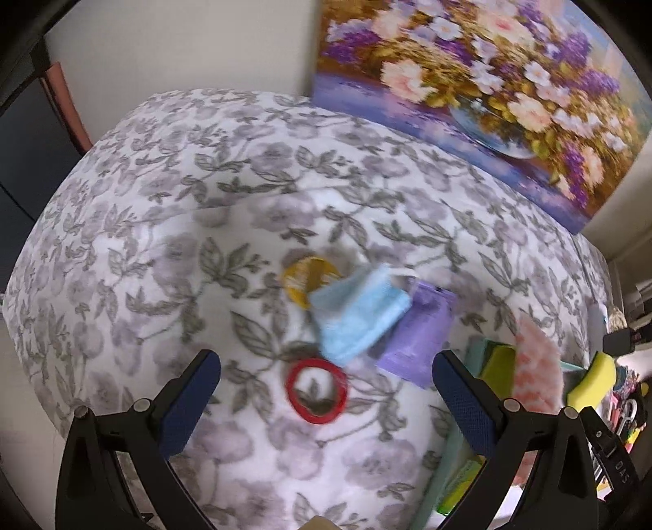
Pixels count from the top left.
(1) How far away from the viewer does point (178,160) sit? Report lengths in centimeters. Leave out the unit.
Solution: 30.2
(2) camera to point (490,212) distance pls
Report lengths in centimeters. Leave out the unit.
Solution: 29.7
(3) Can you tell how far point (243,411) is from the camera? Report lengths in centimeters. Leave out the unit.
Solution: 19.1
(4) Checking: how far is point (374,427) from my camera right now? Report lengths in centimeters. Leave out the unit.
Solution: 19.3
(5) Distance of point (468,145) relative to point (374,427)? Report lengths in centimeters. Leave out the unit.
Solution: 41.8
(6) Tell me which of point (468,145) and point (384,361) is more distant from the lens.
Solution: point (468,145)
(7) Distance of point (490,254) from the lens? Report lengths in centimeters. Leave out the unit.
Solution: 27.0
